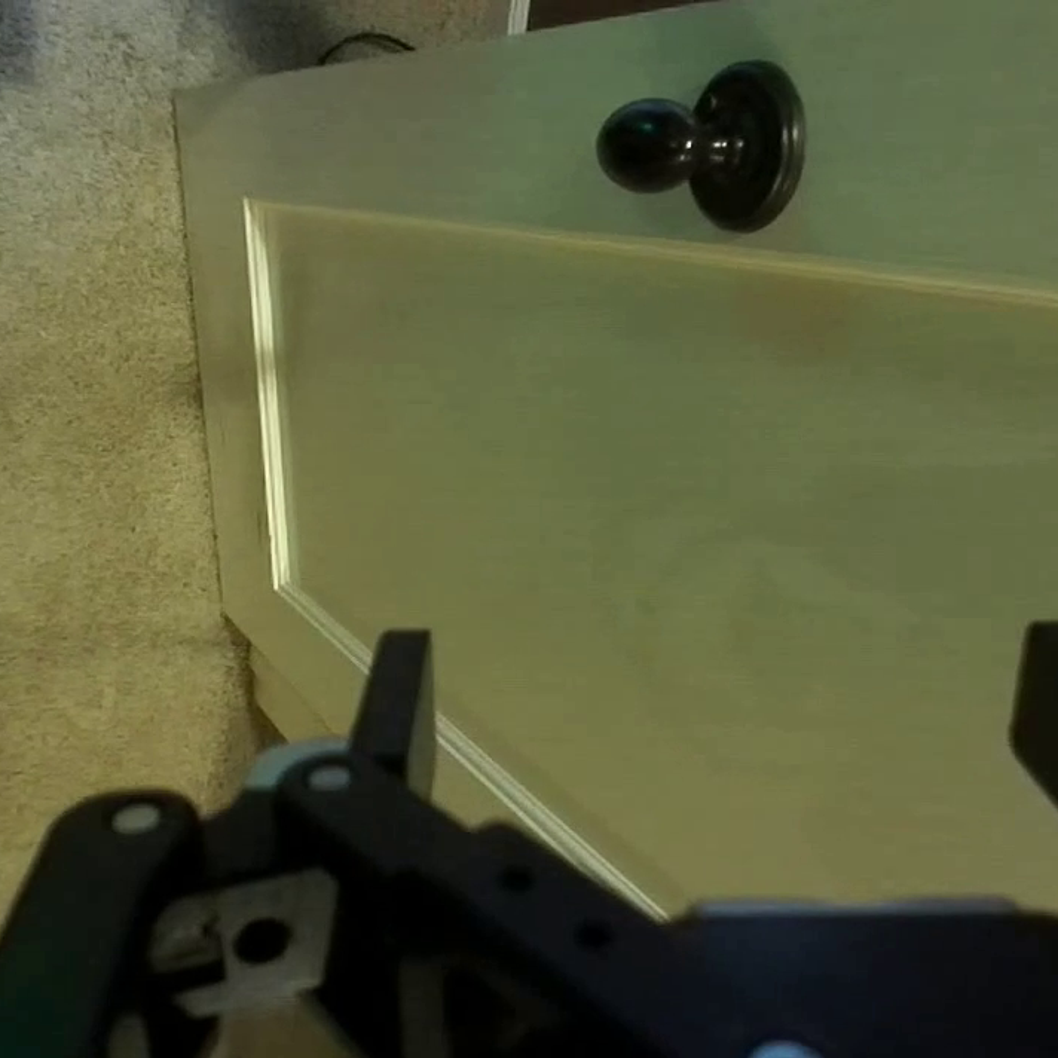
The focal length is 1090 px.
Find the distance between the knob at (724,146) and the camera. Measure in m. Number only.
0.472
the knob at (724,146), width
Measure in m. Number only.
0.079
